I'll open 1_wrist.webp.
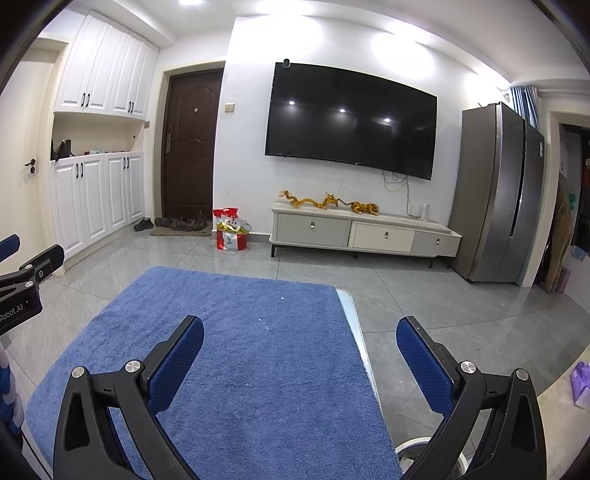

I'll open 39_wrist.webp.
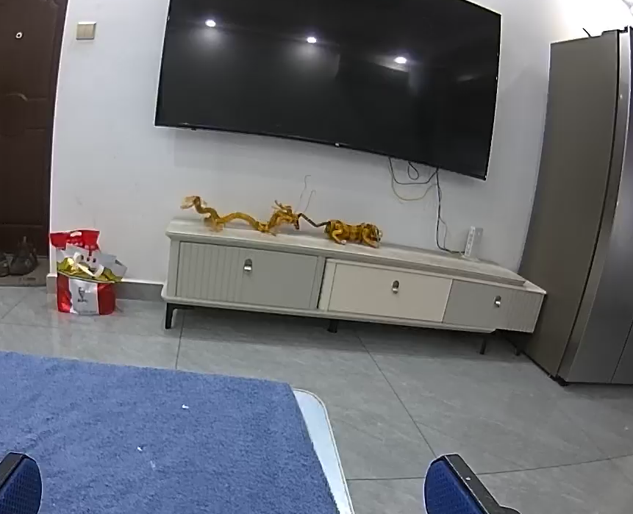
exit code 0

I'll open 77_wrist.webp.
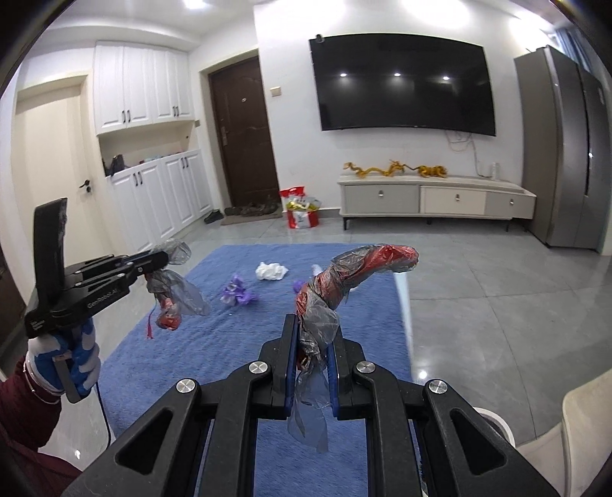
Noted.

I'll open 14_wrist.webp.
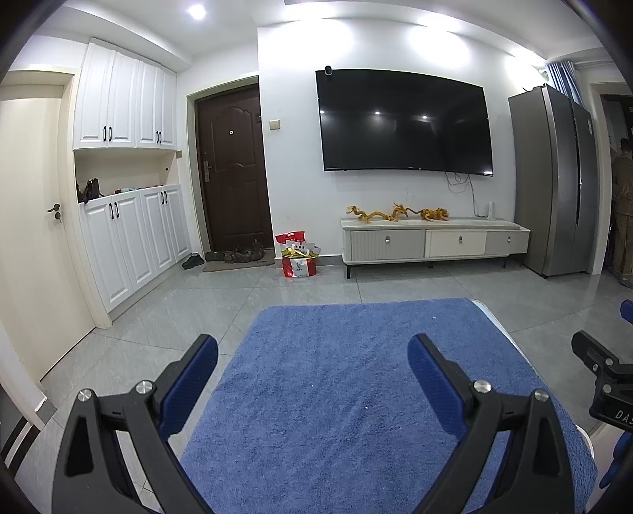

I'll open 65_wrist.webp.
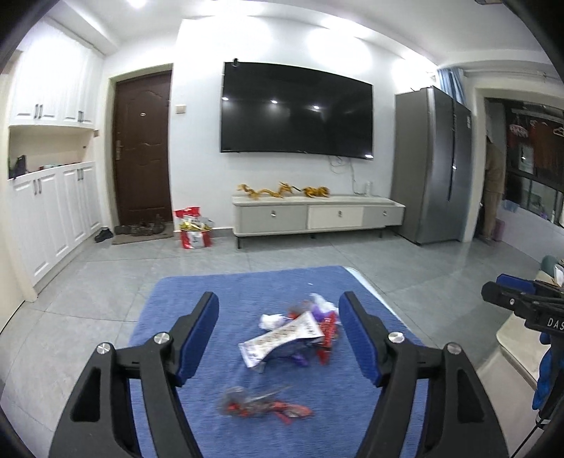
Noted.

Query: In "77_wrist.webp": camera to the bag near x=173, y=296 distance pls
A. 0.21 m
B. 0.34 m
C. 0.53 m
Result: A. 0.21 m
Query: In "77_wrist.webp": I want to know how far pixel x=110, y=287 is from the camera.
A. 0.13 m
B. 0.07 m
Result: A. 0.13 m
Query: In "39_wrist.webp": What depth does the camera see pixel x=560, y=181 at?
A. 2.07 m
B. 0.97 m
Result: A. 2.07 m
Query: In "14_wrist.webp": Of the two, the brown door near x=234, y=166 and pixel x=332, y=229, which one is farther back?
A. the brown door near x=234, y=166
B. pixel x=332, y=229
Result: A. the brown door near x=234, y=166
